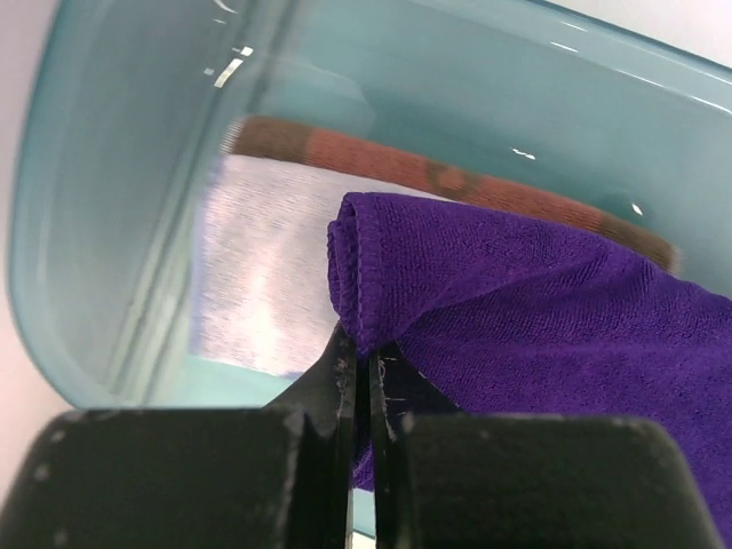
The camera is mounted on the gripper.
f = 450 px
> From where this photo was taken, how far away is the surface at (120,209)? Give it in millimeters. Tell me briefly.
In this image, the depth of the surface at (120,209) is roughly 264mm.
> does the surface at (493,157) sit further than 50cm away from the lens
Nope
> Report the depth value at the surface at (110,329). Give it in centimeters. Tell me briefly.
The camera sees the surface at (110,329) at a depth of 31.3cm.
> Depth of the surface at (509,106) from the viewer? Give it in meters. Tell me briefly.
Relative to the camera, the surface at (509,106) sits at a depth of 0.248m.
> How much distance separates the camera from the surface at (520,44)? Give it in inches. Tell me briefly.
The surface at (520,44) has a depth from the camera of 9.4in.
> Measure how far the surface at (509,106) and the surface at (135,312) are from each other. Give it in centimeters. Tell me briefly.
The straight-line distance between the surface at (509,106) and the surface at (135,312) is 27.9cm.
